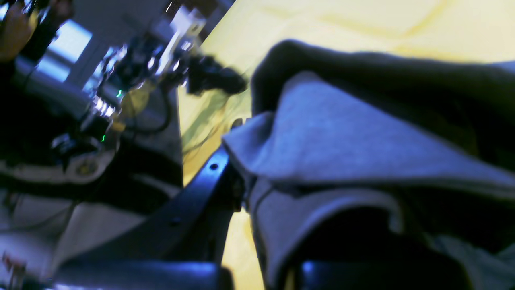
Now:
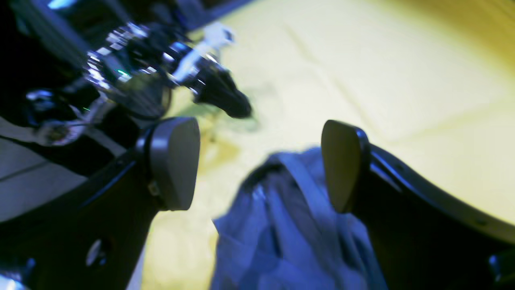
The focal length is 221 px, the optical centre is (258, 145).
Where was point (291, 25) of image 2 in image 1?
out of view
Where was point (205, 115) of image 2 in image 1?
[217, 112]
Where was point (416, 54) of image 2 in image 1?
out of view
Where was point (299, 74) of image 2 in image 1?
[296, 31]
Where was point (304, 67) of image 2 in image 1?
[298, 24]
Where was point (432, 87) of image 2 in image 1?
out of view
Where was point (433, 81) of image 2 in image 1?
out of view
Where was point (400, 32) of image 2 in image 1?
out of view
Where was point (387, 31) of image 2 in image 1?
out of view
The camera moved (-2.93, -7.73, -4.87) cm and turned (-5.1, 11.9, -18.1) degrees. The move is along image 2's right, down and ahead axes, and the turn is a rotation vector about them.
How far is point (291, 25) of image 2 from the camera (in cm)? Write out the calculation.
In image 1: out of view, so can't triangulate
Depth by eye ~ 54.3 cm
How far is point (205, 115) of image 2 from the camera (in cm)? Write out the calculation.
In image 1: (217, 112)
Lens distortion: small
With the camera's turn undone = (217, 112) rotated by (5.1, -11.9, 18.1) degrees = (183, 70)
Parallax in y = 70 - 115 = -45 px
Pixels from centre = 70 - 145 = -75 px
Depth = (focal length * move down - pixels from centre * move ahead) / parallax = (221 * (-7.73) - (-75) * (-4.87)) / (-45) = (-1708.33 - 365.25) / (-45) = -2073.58 / (-45) = 46.1 cm
